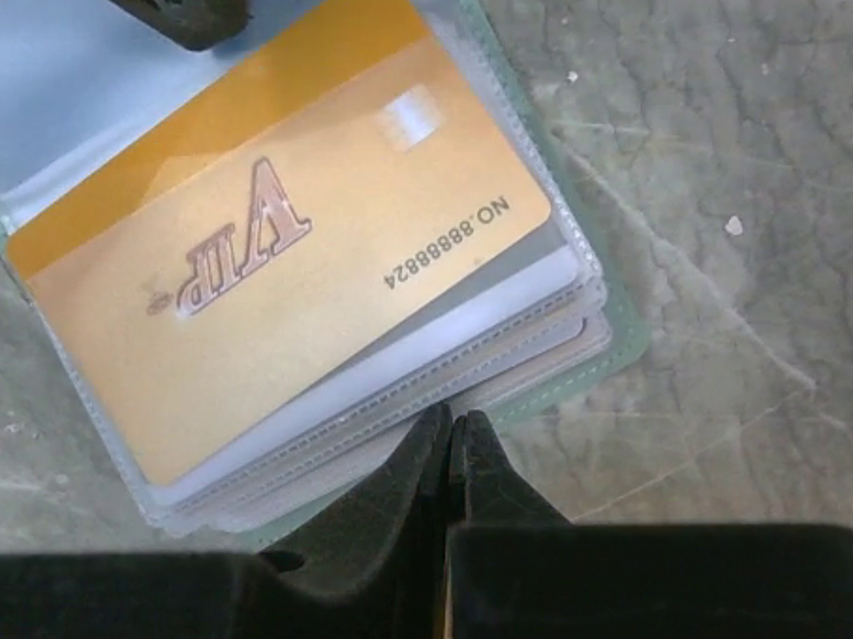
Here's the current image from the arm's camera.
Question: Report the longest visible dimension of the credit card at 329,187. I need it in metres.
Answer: 0.084 metres.

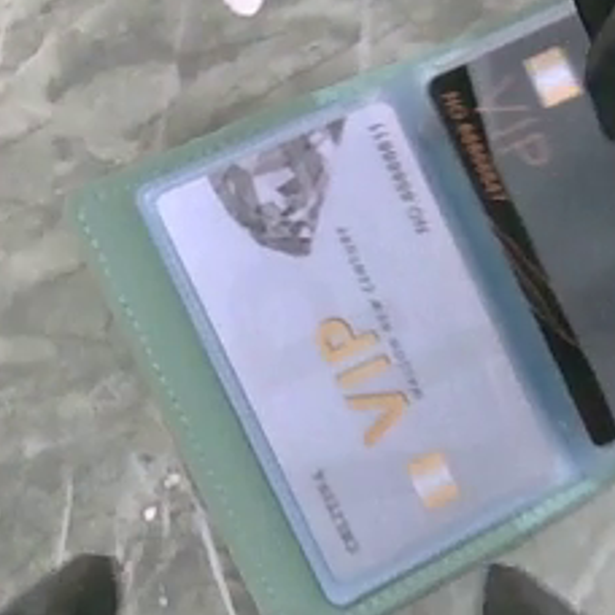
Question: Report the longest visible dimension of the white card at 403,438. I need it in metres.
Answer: 0.090 metres.

